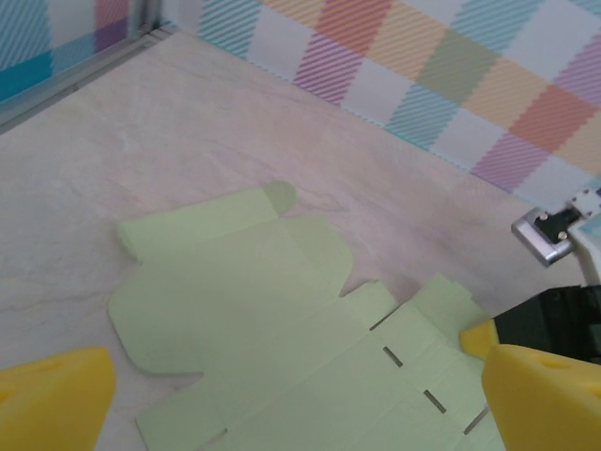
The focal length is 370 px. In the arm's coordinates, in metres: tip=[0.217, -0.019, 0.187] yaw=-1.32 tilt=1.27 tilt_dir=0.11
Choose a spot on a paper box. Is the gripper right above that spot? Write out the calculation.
Paper box: at (263, 319)
Where the gripper would land: below the picture
Gap right in the picture ≈ 0.044 m
Gap up in the picture ≈ 0.117 m
Picture right, in the arm's axes = (cos(yaw), sin(yaw)) = (cos(-1.32), sin(-1.32)) = (0.248, -0.969)
Picture up, in the arm's axes = (-sin(yaw), cos(yaw)) = (0.969, 0.248)
Move = gap right · picture right + gap up · picture up = 0.044 · (0.248, -0.969) + 0.117 · (0.969, 0.248) = (0.124, -0.014) m
Target = tip + move = (0.217, -0.019) + (0.124, -0.014) = (0.341, -0.033) m
Length of the move = √(0.124² + (-0.014)²) = 0.125 m
Lined up (within 0.02 m)? 0.125 ≥ 0.02, so no
